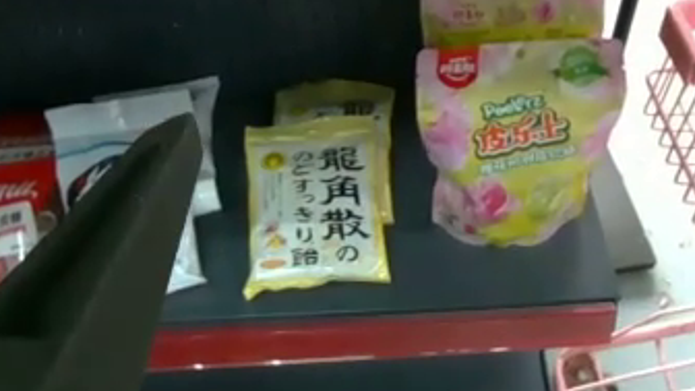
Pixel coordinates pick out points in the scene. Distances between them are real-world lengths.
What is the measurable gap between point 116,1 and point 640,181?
0.969m

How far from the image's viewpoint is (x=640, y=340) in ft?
3.340

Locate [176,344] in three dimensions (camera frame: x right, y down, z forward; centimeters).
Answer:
(-14.9, 13.2, 63.2)

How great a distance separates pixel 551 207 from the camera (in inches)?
24.01

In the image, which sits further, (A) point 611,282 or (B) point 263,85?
(B) point 263,85

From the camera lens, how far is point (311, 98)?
0.756 metres

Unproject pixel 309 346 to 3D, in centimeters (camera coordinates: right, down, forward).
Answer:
(-3.2, 13.5, 62.8)

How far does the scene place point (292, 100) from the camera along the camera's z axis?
0.757 m

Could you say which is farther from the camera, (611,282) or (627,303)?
(627,303)

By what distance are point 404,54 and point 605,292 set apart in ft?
1.068

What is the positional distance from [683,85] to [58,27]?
602 mm

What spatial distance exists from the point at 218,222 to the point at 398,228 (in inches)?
6.85

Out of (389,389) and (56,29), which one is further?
(389,389)

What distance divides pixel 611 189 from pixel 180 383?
80.5 cm

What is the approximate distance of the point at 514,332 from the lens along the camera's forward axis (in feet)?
2.004

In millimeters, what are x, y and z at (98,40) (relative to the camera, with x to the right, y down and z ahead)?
(-258, -163, 735)

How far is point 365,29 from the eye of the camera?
0.720m

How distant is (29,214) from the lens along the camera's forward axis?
65.2cm

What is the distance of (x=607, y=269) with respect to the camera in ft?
2.028

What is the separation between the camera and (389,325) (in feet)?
2.015

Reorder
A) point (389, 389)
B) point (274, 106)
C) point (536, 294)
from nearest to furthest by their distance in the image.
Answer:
1. point (536, 294)
2. point (274, 106)
3. point (389, 389)

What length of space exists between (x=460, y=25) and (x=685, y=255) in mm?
785

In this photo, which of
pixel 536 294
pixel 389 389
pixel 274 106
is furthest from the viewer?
pixel 389 389
